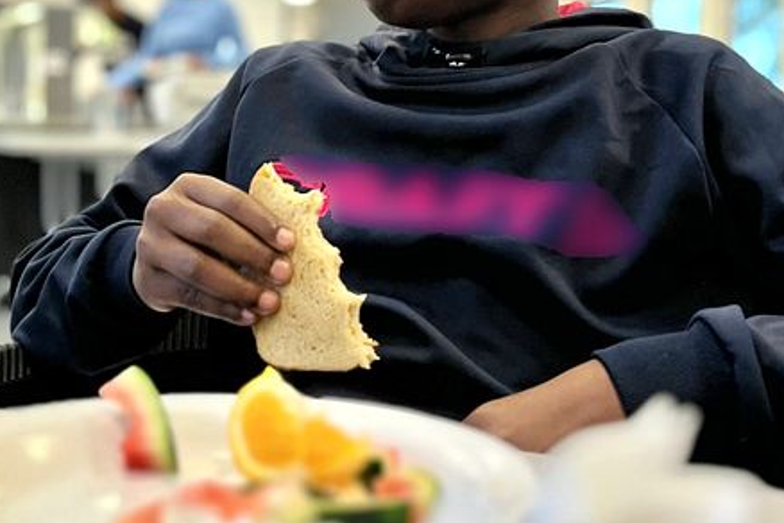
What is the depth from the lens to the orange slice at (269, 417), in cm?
55.6
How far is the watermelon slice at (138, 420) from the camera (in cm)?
61.6
